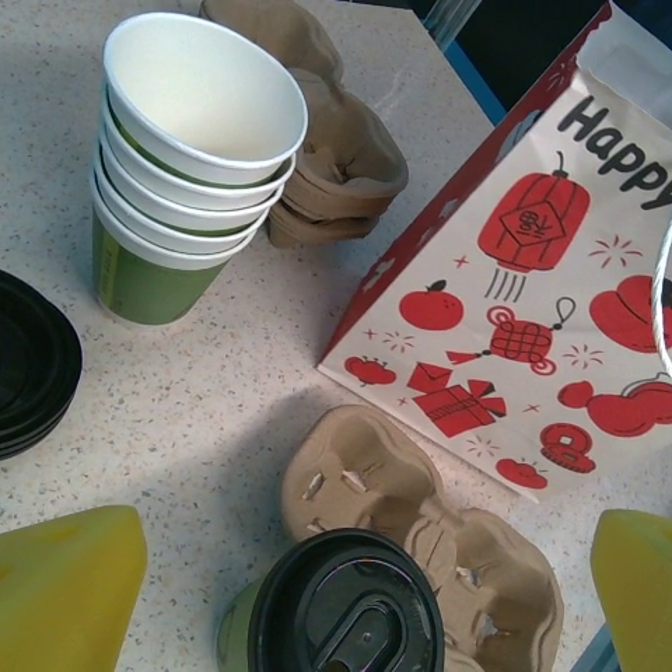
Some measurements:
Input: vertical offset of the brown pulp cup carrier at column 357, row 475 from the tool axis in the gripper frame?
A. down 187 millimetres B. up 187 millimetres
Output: A
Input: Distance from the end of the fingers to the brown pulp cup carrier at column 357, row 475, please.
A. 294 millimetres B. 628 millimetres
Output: A
